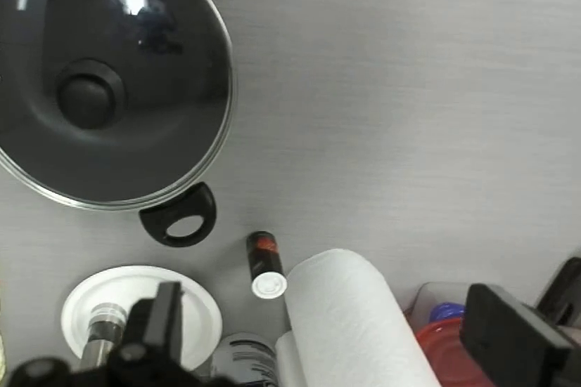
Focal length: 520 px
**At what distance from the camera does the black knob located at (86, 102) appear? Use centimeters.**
40.8 cm

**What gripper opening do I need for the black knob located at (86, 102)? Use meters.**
0.046 m

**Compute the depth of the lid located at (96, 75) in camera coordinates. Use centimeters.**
40.5 cm

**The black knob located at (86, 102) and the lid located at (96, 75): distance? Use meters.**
0.022 m

